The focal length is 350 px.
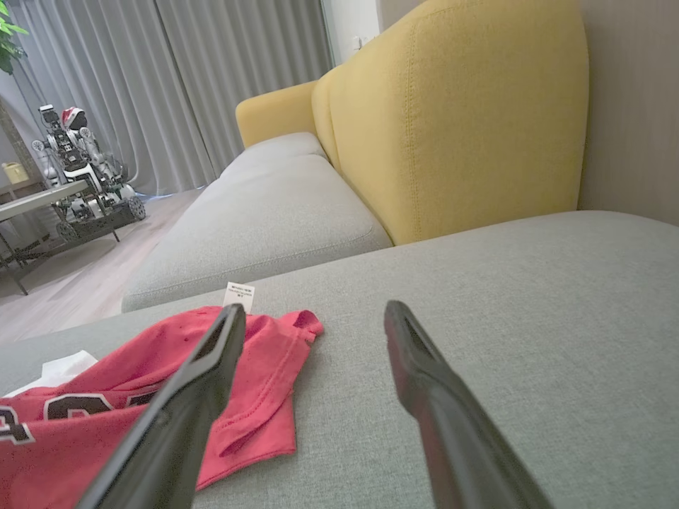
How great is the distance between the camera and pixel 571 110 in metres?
0.561

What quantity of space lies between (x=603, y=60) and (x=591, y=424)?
1.821 ft

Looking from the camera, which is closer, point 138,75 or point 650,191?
point 650,191

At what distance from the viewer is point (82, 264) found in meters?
2.056

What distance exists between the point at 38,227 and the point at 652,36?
152.82 inches

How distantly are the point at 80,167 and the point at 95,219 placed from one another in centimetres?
39.2

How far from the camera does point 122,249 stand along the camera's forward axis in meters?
2.137

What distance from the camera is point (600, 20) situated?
0.531 m

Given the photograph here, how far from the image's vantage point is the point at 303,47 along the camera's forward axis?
11.032ft

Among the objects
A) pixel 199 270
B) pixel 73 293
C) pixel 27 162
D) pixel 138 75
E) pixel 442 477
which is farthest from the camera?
pixel 138 75

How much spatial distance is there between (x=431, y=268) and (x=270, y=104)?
8.667 ft

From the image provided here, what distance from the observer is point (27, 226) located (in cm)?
275.7

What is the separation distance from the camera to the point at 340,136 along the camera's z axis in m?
1.276

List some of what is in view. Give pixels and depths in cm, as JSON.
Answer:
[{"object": "shirt", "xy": [19, 459], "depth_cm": 19.1}]

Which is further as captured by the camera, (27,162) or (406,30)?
(27,162)

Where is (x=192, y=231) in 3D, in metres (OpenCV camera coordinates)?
(-0.349, -0.055, 0.809)

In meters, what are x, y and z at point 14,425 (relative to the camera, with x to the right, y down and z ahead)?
(-0.213, 0.112, 0.198)

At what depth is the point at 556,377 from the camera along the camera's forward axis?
0.239 meters
